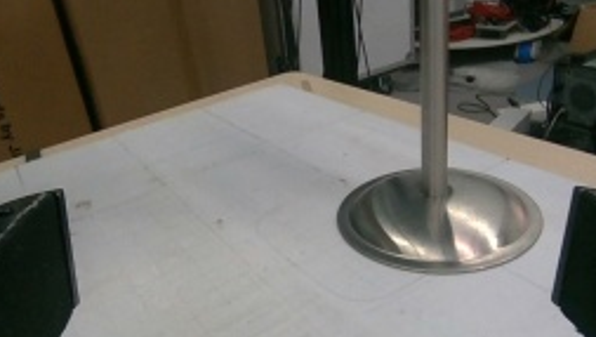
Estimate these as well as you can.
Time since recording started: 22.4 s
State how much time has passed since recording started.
22.4 seconds
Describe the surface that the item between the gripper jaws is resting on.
A white-topped table with a pale wooden edge
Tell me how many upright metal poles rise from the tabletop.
There is one metal pole.
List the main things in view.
Metal stand, white tabletop, two dark gripper fingers, brown cardboard, cables and background clutter
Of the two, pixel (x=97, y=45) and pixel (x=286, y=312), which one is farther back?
Pixel (x=97, y=45)
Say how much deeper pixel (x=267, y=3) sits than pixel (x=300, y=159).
Around 1.68 m
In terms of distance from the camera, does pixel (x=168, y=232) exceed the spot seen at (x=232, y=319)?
Yes
